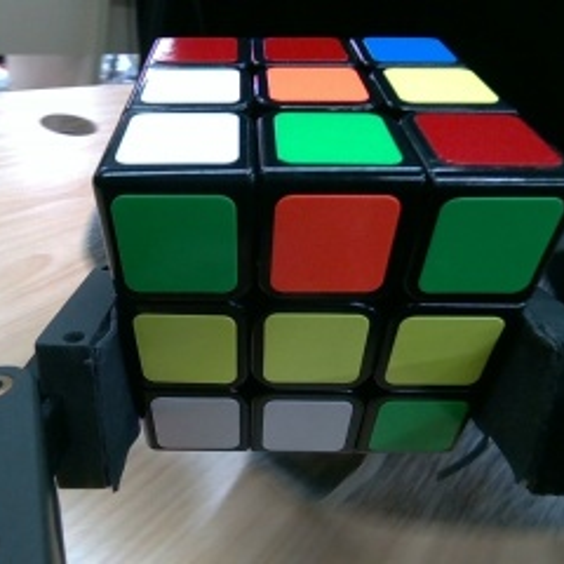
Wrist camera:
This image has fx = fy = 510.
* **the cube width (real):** 0.062 m
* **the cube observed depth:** 0.071 m
